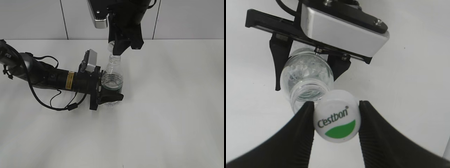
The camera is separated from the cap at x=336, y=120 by 98 mm.
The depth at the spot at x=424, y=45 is 319 mm.
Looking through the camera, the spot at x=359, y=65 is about 306 mm away.
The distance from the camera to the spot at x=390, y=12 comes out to 298 mm.
